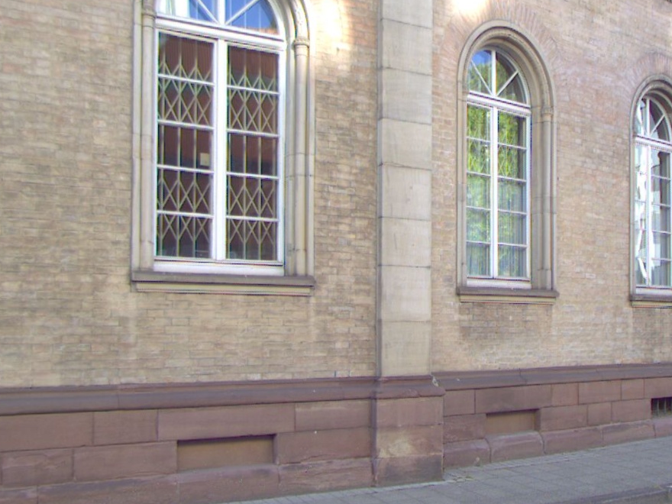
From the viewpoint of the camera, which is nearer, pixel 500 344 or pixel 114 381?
pixel 114 381

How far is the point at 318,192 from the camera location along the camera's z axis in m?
6.81

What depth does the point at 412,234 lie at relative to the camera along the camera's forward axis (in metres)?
7.08

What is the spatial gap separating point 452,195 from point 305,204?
1.87 m

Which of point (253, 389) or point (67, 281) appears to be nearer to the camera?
point (67, 281)

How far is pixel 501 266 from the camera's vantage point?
8.74 meters

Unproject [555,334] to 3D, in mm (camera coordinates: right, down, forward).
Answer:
(2589, 926, 8646)

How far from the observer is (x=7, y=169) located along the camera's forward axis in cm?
575

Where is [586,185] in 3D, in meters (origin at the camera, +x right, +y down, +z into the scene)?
(3.09, -0.78, 9.10)

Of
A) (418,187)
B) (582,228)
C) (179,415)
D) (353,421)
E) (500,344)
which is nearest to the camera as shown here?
(179,415)

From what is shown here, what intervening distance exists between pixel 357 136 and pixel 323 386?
2.22m

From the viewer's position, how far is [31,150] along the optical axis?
19.2ft

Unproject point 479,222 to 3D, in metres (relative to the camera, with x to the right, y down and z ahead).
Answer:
(1.65, -0.32, 8.52)

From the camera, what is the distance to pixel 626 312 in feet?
30.9

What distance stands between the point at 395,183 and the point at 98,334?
2.90 metres

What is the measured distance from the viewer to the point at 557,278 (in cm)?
873

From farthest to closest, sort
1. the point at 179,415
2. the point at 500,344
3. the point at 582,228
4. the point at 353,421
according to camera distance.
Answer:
the point at 582,228, the point at 500,344, the point at 353,421, the point at 179,415

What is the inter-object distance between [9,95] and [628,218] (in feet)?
23.8

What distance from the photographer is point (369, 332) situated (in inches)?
272

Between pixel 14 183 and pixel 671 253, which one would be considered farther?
pixel 671 253

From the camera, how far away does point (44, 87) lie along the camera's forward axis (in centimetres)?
592

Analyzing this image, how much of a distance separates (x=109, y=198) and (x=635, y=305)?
674 centimetres

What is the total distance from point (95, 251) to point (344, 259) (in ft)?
6.97
